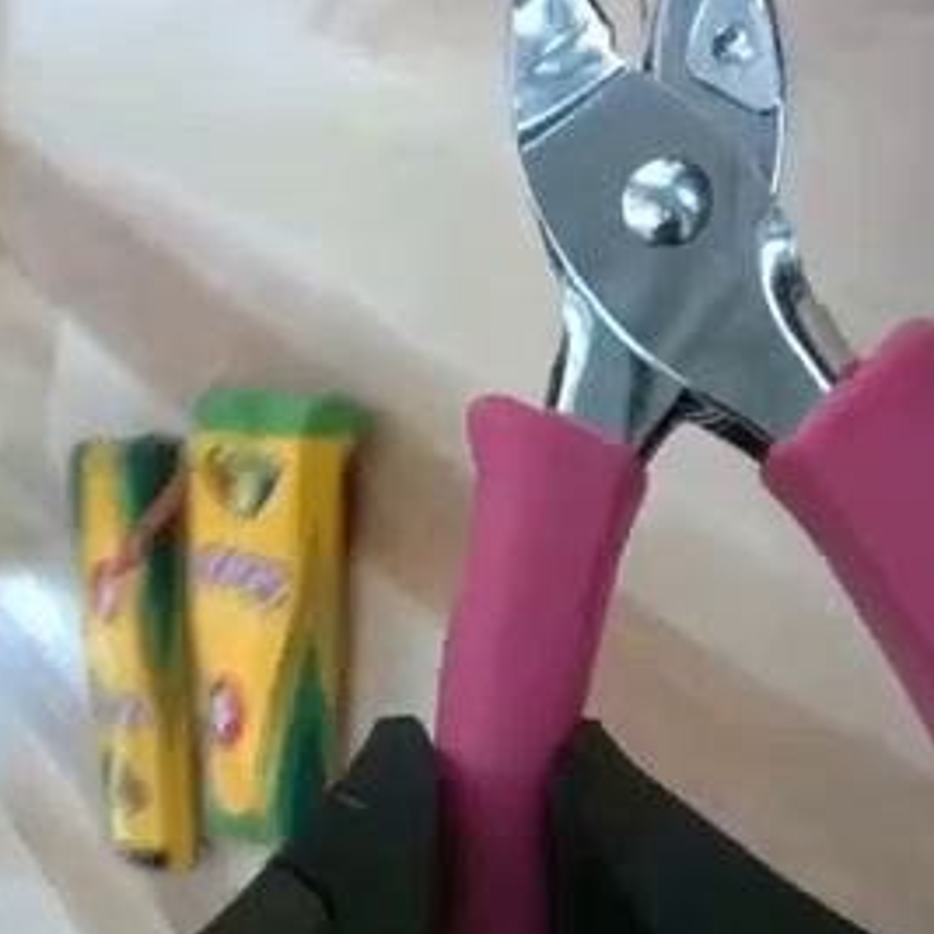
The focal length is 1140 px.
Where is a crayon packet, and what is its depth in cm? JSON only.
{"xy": [274, 435], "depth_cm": 21.7}
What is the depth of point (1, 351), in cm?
35.0
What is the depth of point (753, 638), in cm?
15.9
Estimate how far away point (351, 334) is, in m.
0.22
